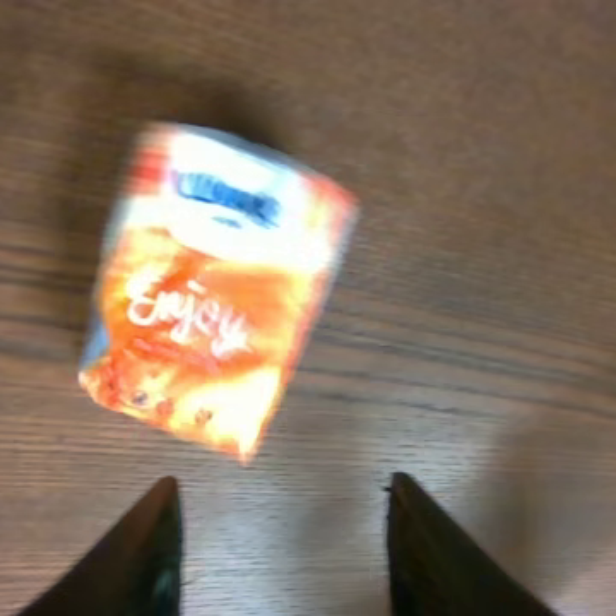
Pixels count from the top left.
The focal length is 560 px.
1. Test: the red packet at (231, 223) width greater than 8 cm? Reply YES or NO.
NO
